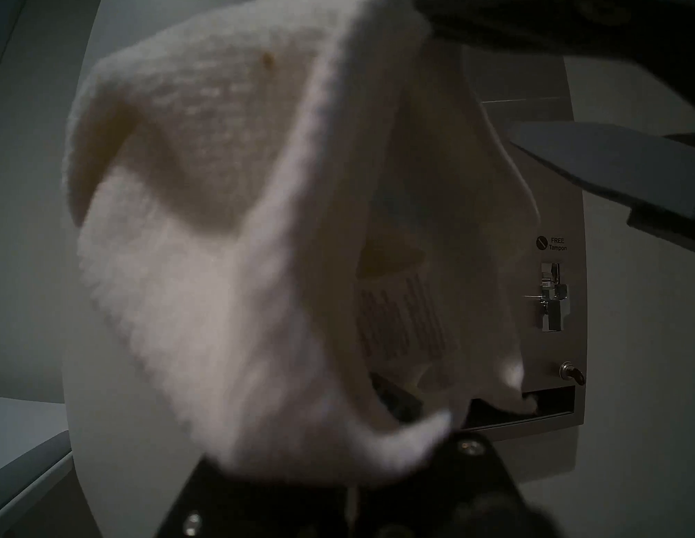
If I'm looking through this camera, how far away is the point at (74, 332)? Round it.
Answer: The camera is 33 centimetres from the point at (74, 332).
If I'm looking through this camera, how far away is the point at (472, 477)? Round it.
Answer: The camera is 7 centimetres from the point at (472, 477).
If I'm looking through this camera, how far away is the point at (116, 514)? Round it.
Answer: The camera is 32 centimetres from the point at (116, 514).
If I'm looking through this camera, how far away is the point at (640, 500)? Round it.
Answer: The camera is 41 centimetres from the point at (640, 500).
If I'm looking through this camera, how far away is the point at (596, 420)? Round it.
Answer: The camera is 41 centimetres from the point at (596, 420).
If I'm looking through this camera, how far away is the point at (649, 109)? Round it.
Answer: The camera is 48 centimetres from the point at (649, 109).
